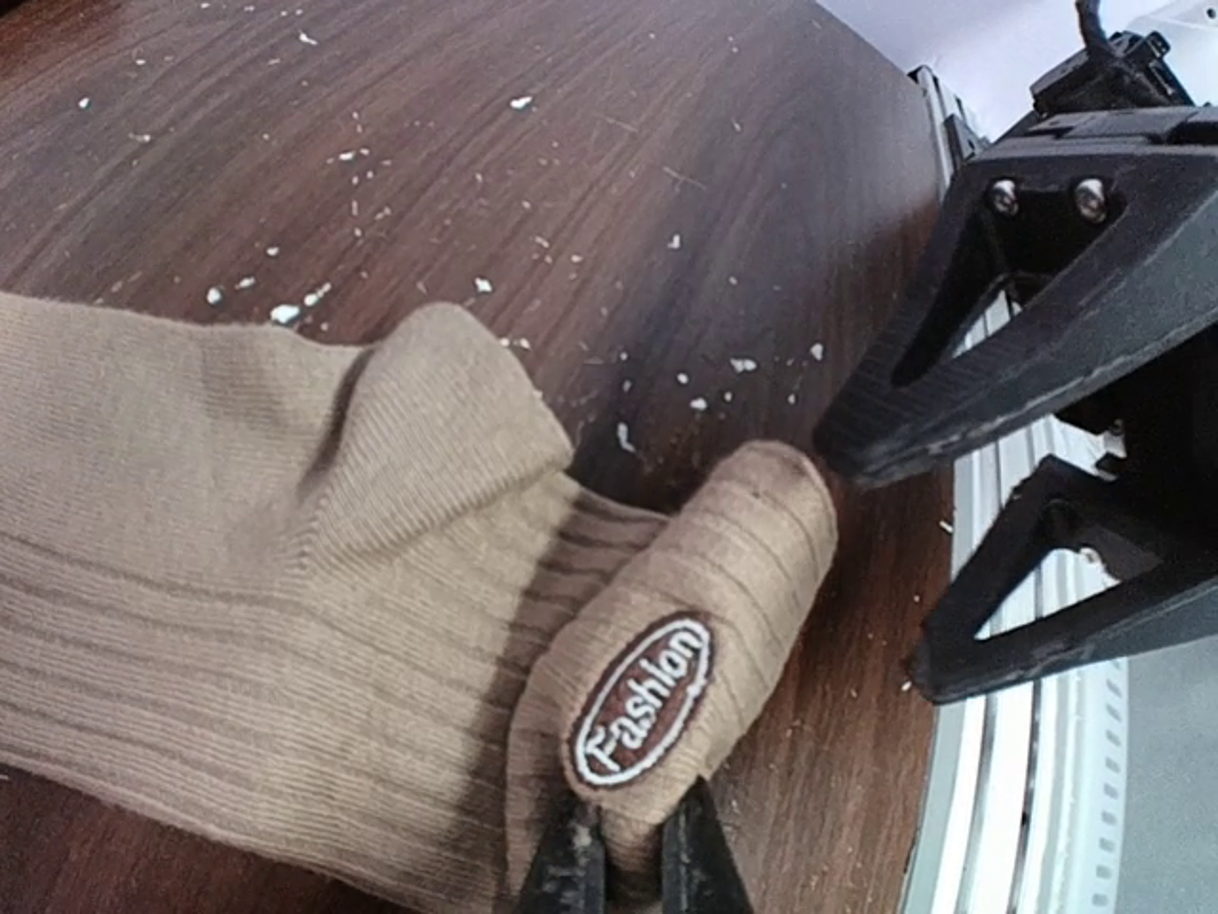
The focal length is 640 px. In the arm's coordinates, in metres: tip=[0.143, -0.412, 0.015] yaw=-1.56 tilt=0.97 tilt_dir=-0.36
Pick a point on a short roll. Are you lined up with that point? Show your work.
Short roll: pixel (714, 562)
Spot straight below the gripper: (632, 802)
Offset right in the image ≈ 0.002 m
Offset up in the image ≈ 0.036 m
Image right, in the arm's axes = (cos(yaw), sin(yaw)) = (cos(-1.56), sin(-1.56)) = (0.011, -1.000)
Image up, in the arm's axes = (-sin(yaw), cos(yaw)) = (1.000, 0.011)
Move = offset right · image right + offset up · image up = 0.002 · (0.011, -1.000) + 0.036 · (1.000, 0.011) = (0.036, -0.002) m
New position = tip + move = (0.143, -0.412) + (0.036, -0.002) = (0.179, -0.414) m
Length of the move = √(0.036² + (-0.002)²) = 0.036 m
Lined up (within 0.02 m)? 0.036 ≥ 0.02, so no
